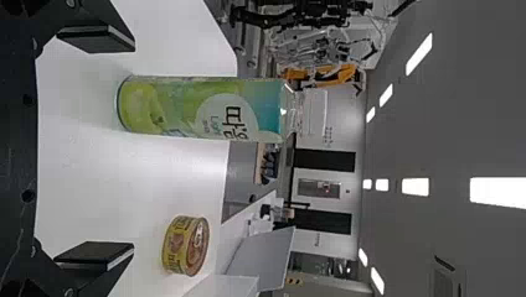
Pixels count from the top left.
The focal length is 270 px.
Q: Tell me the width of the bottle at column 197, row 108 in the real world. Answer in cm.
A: 5
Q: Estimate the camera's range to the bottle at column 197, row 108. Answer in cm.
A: 22
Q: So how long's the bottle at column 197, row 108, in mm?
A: 159
